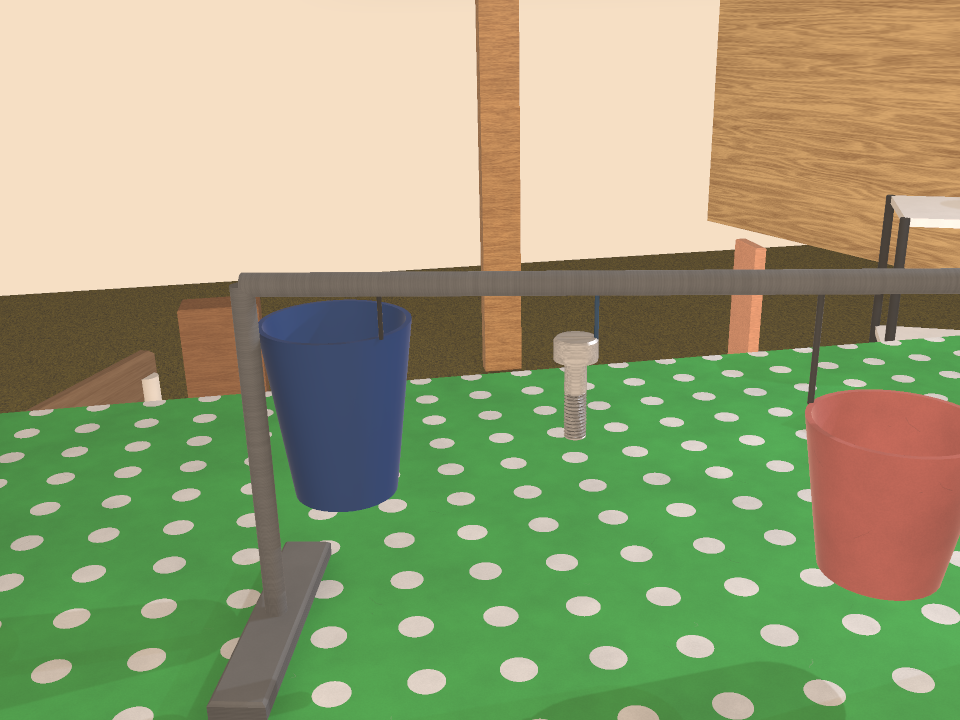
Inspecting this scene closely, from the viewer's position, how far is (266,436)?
20.19 inches

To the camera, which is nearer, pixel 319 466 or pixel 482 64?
pixel 319 466

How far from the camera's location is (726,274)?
1.537 ft

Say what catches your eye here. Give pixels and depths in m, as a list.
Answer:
- bolt (575, 363): 0.480 m

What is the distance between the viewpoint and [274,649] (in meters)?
0.519

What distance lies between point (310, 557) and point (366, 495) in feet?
0.341

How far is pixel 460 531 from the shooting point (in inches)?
25.92

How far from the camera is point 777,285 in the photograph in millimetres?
466

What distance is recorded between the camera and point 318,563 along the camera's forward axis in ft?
1.971

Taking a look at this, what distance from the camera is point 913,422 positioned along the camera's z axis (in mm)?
499

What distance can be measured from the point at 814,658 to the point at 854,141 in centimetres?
509.1

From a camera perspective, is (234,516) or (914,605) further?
(234,516)

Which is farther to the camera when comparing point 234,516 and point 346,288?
point 234,516

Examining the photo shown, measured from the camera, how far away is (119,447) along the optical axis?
0.802m

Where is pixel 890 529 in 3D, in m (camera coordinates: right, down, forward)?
(0.191, 0.079, 0.447)

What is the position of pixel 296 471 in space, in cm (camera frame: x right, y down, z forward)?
(-10.1, 6.2, 52.9)

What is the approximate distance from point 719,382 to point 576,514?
0.983ft

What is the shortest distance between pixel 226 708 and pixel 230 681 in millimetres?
18
